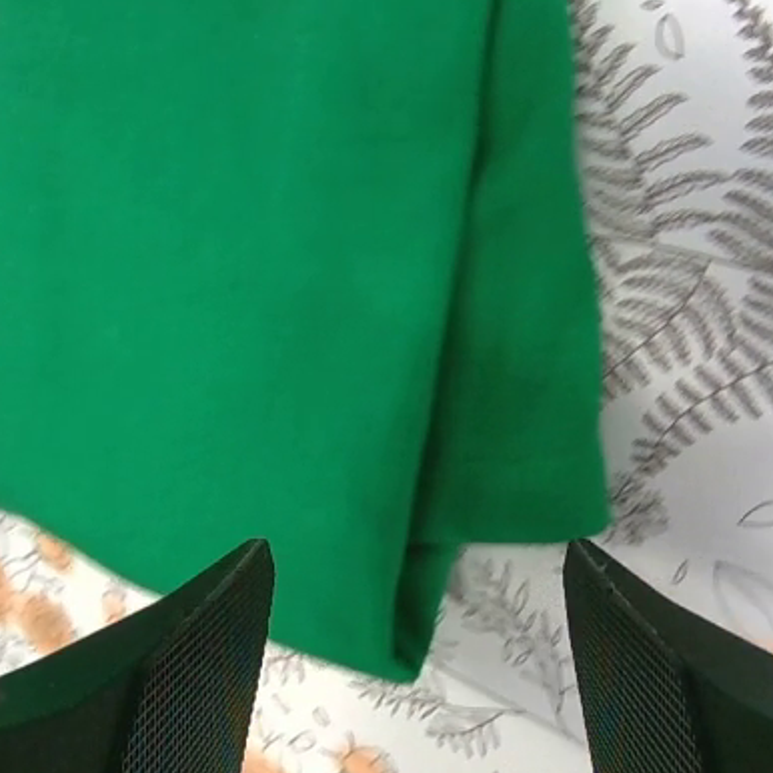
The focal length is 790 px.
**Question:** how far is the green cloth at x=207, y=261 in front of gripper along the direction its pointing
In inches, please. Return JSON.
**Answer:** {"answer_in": 2.8}

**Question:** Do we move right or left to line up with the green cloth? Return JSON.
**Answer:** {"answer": "left"}

